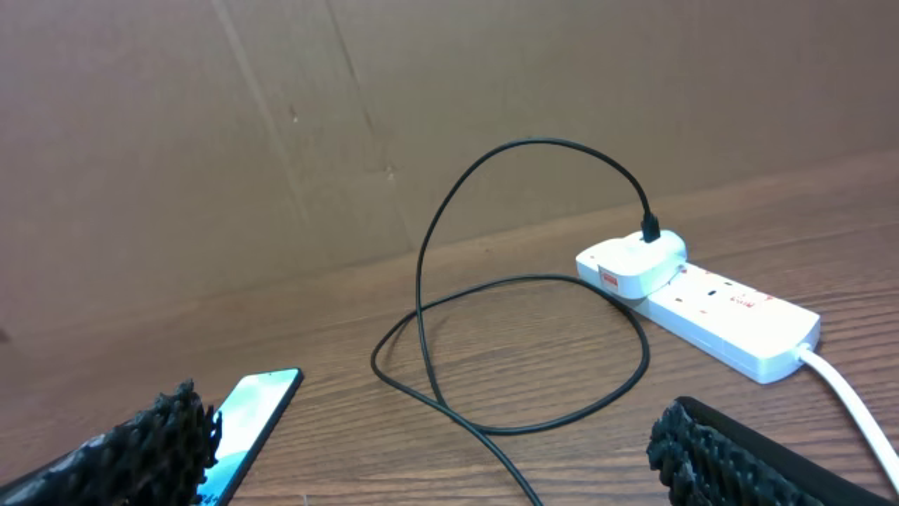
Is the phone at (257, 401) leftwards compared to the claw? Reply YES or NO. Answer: YES
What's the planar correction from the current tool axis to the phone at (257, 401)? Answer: left by 0.182m and down by 0.240m
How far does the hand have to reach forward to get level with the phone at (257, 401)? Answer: about 0.263m
